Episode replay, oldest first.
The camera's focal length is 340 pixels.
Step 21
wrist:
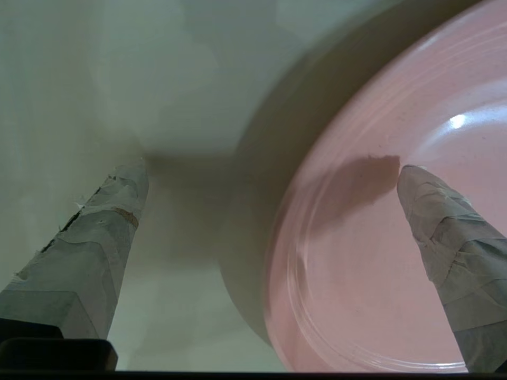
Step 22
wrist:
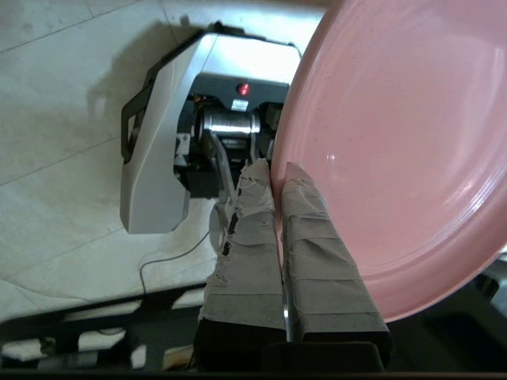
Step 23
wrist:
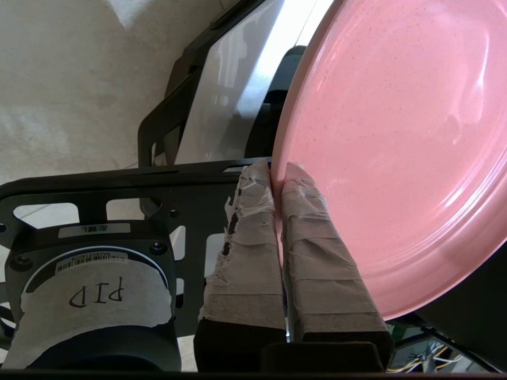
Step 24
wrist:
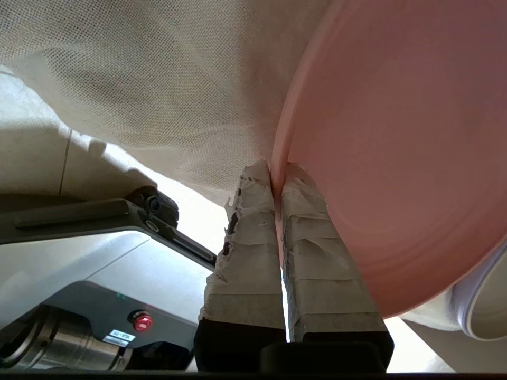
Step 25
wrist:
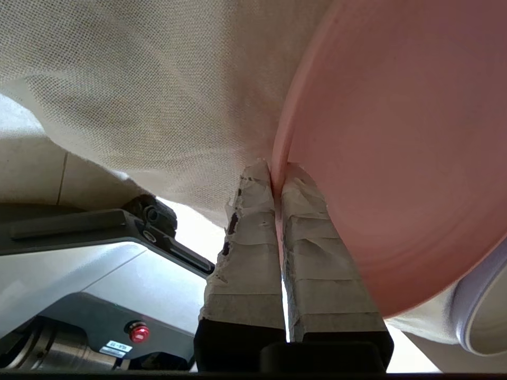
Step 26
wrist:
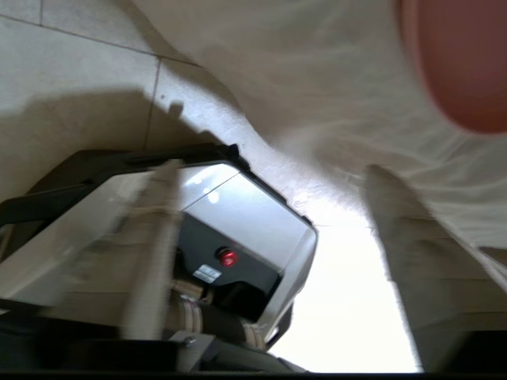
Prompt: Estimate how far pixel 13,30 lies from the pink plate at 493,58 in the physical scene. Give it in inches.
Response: 24.4

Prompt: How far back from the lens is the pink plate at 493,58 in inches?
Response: 9.5

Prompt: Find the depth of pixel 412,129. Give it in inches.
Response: 10.4

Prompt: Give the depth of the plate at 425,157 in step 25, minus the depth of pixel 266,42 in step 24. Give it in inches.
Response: 2.6

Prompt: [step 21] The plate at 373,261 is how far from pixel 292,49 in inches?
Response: 3.9

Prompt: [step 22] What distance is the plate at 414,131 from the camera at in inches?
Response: 6.8

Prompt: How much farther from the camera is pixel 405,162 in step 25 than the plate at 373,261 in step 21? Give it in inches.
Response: 1.3

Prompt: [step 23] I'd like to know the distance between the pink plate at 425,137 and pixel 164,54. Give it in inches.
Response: 21.5

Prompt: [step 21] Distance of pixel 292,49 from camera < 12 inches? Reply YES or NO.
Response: YES

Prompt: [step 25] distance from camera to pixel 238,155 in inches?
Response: 5.7

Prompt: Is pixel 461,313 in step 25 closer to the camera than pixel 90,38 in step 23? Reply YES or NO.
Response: YES

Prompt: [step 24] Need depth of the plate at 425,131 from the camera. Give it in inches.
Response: 7.4

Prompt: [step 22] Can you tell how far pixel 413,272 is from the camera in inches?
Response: 7.6

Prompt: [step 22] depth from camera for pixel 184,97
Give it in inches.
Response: 32.1

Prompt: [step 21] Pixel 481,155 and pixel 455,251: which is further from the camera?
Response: pixel 481,155

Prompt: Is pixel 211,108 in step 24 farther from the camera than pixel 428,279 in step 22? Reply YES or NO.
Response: NO

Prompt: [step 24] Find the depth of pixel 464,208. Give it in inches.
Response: 8.5

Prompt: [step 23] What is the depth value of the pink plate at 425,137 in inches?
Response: 7.6

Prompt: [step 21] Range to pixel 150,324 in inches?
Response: 6.3

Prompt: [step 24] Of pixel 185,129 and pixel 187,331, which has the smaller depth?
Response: pixel 185,129

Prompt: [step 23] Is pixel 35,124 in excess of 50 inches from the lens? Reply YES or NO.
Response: NO

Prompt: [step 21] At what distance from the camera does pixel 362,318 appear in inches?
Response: 6.5

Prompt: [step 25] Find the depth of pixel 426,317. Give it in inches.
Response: 12.0

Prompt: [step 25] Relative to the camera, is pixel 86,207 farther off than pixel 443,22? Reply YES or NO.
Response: YES

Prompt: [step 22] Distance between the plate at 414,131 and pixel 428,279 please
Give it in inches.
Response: 3.3

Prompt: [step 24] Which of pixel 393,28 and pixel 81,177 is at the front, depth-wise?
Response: pixel 393,28

